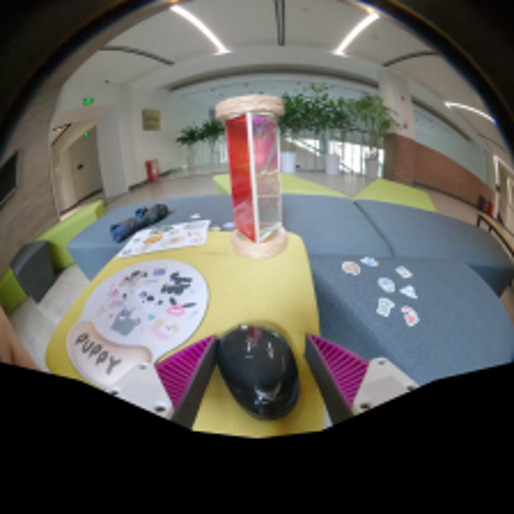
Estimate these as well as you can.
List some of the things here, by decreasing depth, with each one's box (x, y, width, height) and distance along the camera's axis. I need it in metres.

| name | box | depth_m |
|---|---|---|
| green potted plant | [177, 124, 23, 44] | 5.118 |
| green potted plant | [200, 119, 25, 46] | 4.994 |
| red fire extinguisher box | [145, 158, 16, 23] | 4.322 |
| green potted plant | [280, 92, 27, 80] | 2.978 |
| green potted plant | [353, 94, 46, 83] | 2.557 |
| small sticker | [342, 262, 18, 13] | 0.373 |
| small sticker | [379, 278, 16, 16] | 0.322 |
| small sticker | [399, 285, 19, 13] | 0.292 |
| small sticker | [376, 298, 19, 19] | 0.278 |
| small sticker | [402, 305, 18, 21] | 0.250 |
| round puppy sticker sheet | [67, 259, 142, 129] | 0.230 |

